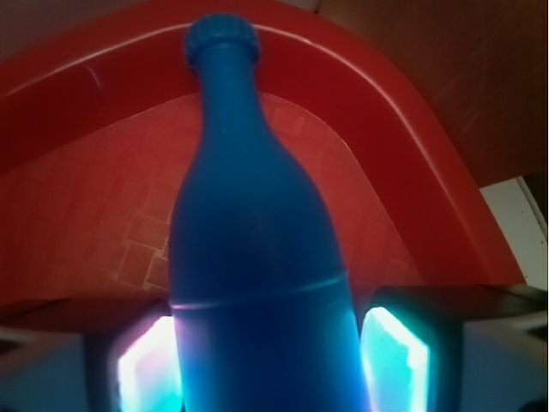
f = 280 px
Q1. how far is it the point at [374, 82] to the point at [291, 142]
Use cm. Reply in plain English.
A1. Straight-line distance, the point at [374, 82] to the point at [291, 142]: 2.6 cm.

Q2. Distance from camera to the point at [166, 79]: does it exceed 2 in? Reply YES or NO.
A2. YES.

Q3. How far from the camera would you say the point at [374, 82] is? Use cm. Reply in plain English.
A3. In this image, the depth of the point at [374, 82] is roughly 7.0 cm.

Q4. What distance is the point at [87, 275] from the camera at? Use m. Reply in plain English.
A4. The camera is separated from the point at [87, 275] by 0.068 m.

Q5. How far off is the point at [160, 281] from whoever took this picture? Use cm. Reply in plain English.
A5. The point at [160, 281] lies at roughly 6.9 cm from the camera.

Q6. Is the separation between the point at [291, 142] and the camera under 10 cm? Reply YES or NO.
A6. YES.

